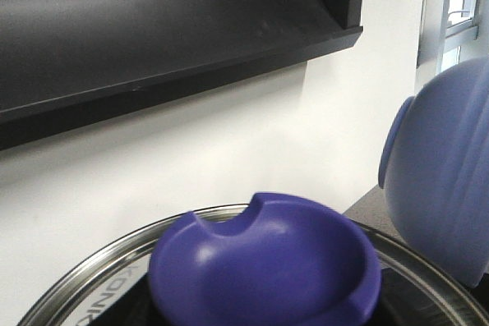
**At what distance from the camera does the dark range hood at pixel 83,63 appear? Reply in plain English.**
Measured from the camera, the dark range hood at pixel 83,63 is 0.254 m away.

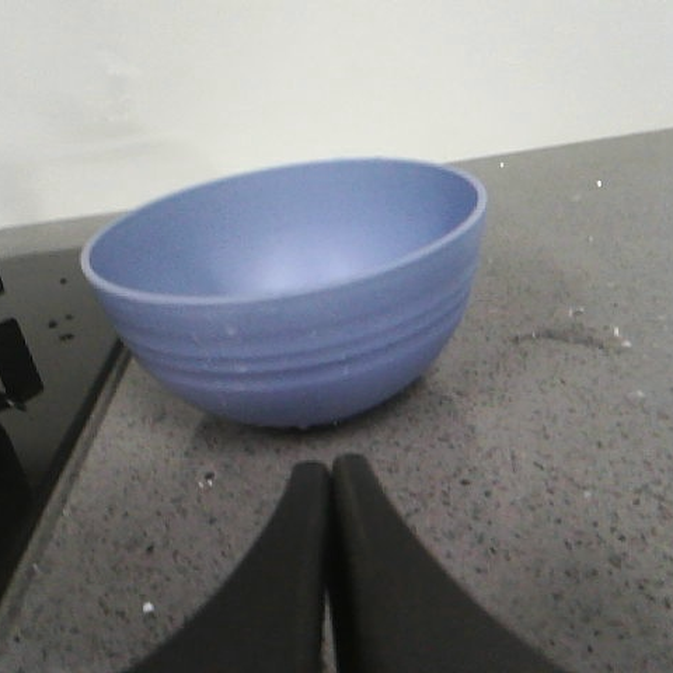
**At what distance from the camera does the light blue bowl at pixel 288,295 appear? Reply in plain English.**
Measured from the camera, the light blue bowl at pixel 288,295 is 0.200 m away.

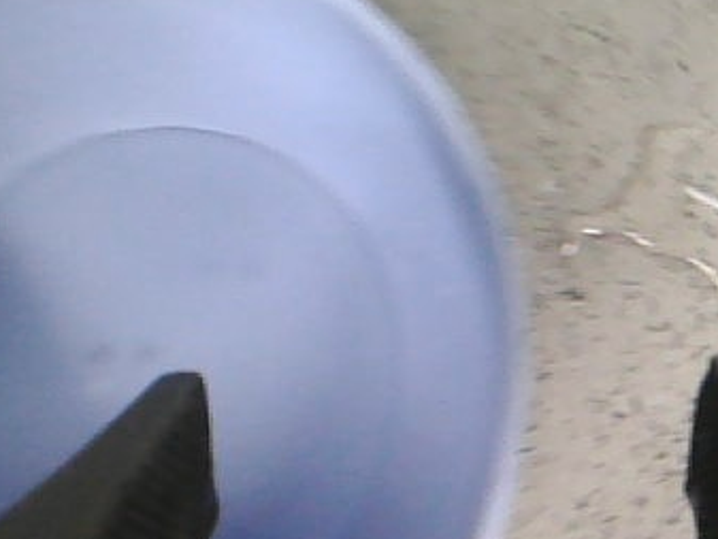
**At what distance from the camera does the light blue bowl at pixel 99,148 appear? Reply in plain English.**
Measured from the camera, the light blue bowl at pixel 99,148 is 0.228 m away.

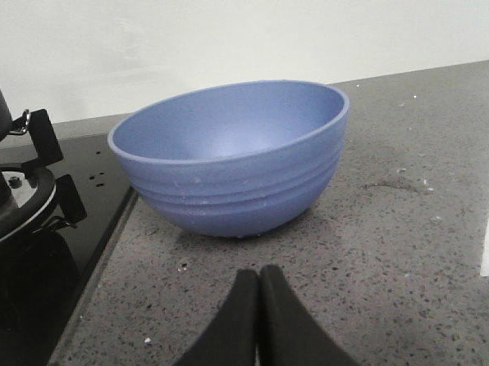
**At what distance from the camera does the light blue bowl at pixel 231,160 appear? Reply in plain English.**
Measured from the camera, the light blue bowl at pixel 231,160 is 0.197 m away.

